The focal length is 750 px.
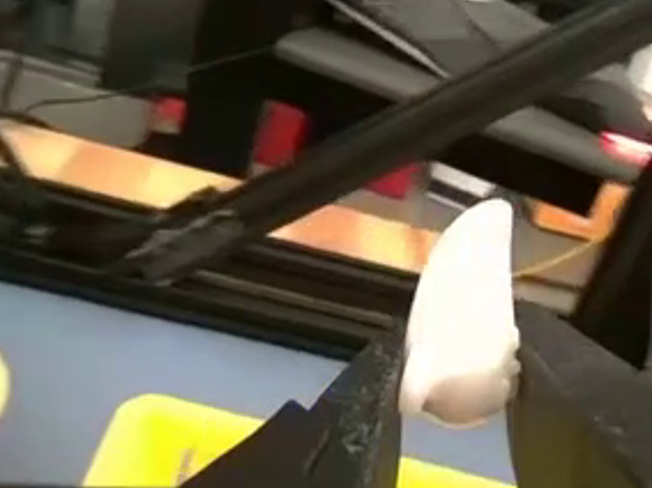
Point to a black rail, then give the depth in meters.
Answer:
(309,201), 0.313 meters

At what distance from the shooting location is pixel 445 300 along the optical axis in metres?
0.106

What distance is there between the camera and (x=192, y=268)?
0.328 m

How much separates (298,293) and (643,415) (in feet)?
0.984

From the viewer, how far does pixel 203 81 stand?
66.0 centimetres

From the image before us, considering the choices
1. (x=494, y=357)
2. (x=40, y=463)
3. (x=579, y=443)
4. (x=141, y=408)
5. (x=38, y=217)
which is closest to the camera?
(x=579, y=443)

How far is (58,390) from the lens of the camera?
0.934 feet

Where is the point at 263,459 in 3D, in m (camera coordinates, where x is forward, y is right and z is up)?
(0.063, -0.005, -0.018)

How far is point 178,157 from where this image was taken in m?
0.701

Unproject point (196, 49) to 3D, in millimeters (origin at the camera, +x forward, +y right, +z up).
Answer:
(657, -114, 172)

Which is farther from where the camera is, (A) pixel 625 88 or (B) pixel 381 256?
(A) pixel 625 88

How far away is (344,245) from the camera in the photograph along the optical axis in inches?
17.78

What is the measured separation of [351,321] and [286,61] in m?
0.334

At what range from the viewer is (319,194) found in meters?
0.313

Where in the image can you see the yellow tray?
(206,443)

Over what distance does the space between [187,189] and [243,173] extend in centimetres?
23.2

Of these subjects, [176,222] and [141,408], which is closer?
[141,408]

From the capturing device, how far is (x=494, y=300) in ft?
0.336
